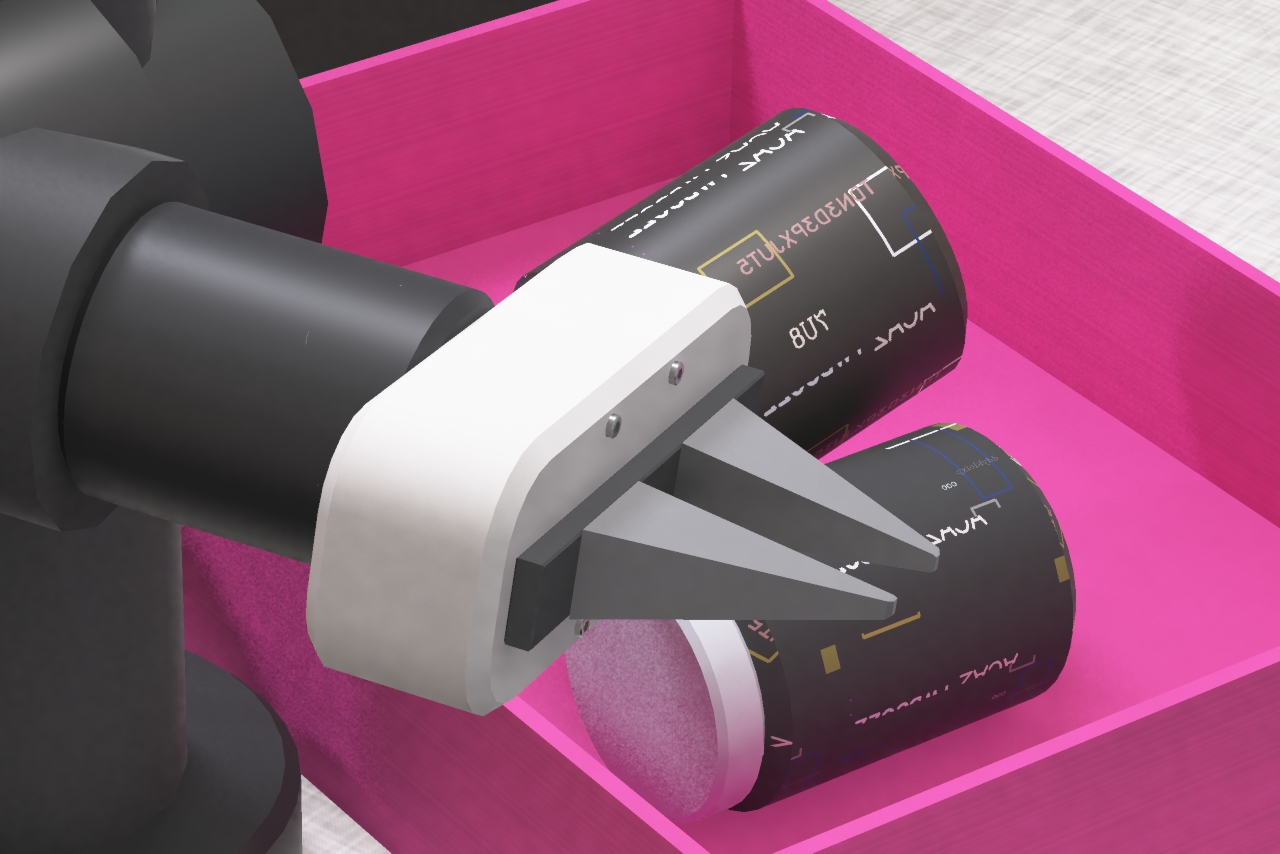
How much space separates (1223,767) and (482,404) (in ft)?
1.198

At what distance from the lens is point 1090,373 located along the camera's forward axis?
5.337 feet

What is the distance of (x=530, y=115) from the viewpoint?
1.696 m

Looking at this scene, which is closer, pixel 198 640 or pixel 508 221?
pixel 198 640

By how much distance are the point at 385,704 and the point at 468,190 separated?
31.7 centimetres

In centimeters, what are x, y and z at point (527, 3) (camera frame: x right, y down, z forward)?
(-4.3, -16.0, 208.6)

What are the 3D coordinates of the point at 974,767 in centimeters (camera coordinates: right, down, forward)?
(8.9, 9.1, 146.8)

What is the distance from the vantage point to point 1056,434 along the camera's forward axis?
5.297 feet

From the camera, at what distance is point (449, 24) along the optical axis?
2.049m

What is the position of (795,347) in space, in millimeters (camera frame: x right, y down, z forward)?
(41, -21, 1453)

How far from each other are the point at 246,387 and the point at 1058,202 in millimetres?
541

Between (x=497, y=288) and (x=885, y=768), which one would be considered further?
(x=497, y=288)

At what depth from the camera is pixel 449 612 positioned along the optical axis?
1068 mm

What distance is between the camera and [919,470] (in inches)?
56.96

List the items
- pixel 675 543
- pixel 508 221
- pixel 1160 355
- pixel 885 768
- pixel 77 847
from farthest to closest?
pixel 508 221 → pixel 1160 355 → pixel 885 768 → pixel 77 847 → pixel 675 543

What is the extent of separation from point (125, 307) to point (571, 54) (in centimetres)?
58.1

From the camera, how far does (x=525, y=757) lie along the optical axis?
1359mm

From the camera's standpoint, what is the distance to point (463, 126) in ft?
5.517

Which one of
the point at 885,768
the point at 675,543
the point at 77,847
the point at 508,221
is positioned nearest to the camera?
the point at 675,543

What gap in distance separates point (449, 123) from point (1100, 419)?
220mm

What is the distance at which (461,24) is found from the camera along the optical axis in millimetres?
2056

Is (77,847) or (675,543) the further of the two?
(77,847)

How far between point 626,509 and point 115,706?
0.963ft
